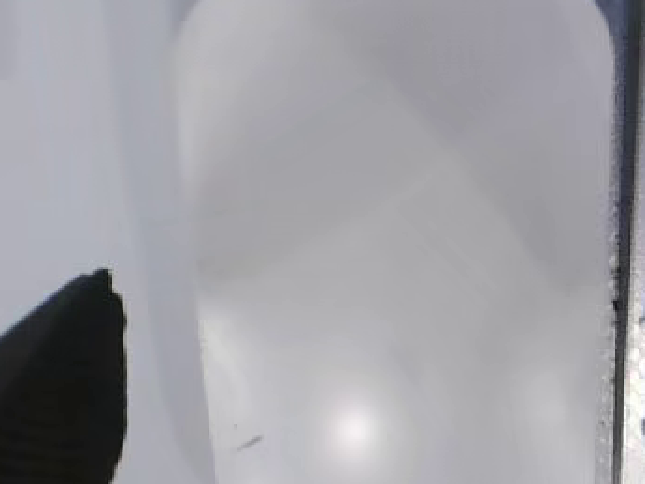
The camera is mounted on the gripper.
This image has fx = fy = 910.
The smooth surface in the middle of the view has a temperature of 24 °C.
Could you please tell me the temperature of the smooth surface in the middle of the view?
The temperature of the smooth surface is 24 °C.
Is the point near (389, 94) nearer the camera than pixel (361, 387), or is it the reverse?
Closer: the point near (389, 94)
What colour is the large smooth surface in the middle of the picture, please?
The large smooth surface is light grey.
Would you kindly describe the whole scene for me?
The view is mostly filled by a smooth, pale grey surface with rounded upper corners and soft reflections, including a bright glare spot near the bottom. A dark, pointed shape comes in from the lower left, and a narrow dark strip with a speckled edge runs down the right side.
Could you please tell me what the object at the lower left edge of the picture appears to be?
It appears to be a dark, tapered gripper finger.
